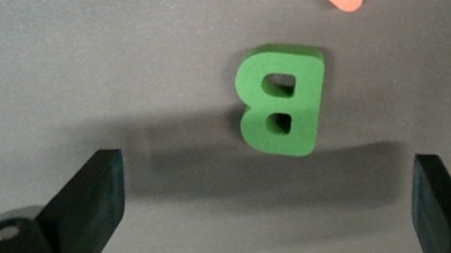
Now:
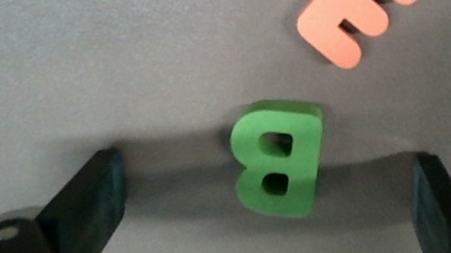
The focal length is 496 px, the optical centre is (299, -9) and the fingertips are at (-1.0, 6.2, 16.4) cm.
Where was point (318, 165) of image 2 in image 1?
[320, 108]
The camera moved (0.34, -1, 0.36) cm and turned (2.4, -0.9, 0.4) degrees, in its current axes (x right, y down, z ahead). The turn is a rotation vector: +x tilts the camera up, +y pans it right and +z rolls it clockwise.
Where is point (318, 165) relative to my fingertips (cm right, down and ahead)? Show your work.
Match in image 1: (320, 108)
Lens distortion: small
With the camera's turn undone = (320, 108) rotated by (-2.4, 0.9, -0.4) degrees = (329, 130)
Disparity in y = 130 - 165 = -35 px
Pixels from centre = 130 - (-9) = 139 px
Depth = (focal length * move down - pixels from centre * move ahead) / disparity = (496 * (-1) - 139 * 0.36) / (-35) = (-496 - 50.04) / (-35) = -546.04 / (-35) = 15.6 cm
Right of the camera = (x - centre x) * depth / focal length = (318 - 299) * 15.6 / 496 = 0.6 cm
Down from the camera = (y - centre y) * depth / focal length = (165 - (-9)) * 15.6 / 496 = 5.5 cm
From the fingertips = (right, down, depth) - fingertips = (0.6, 5.5, 15.6) - (-1.0, 6.2, 16.4) = (1.6, -0.7, -0.8) cm
If I closed now, would that point be between the fingertips? yes
